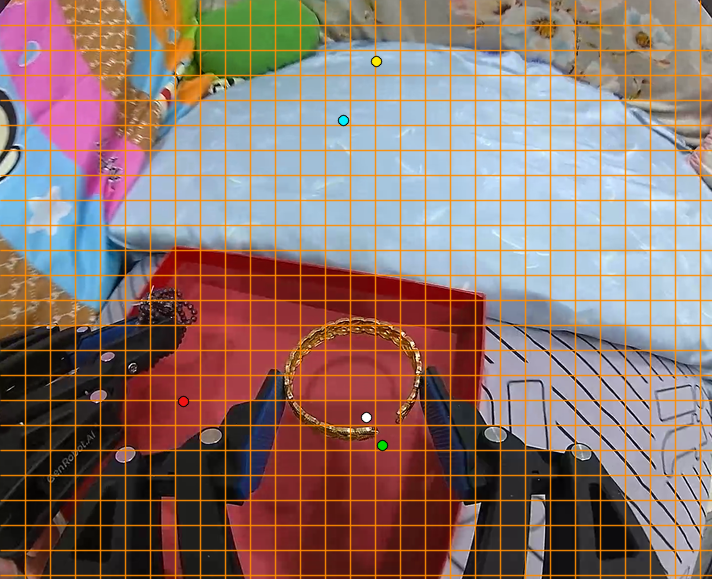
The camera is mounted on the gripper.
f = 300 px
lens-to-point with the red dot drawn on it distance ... 7.5 inches.
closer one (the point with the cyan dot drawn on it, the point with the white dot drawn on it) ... The point with the white dot drawn on it.
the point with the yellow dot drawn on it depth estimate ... 22.3 inches.
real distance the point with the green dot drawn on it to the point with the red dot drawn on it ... 5.8 inches.
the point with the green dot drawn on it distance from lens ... 6.6 inches.
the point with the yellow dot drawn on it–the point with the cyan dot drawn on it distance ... 15.1 inches.
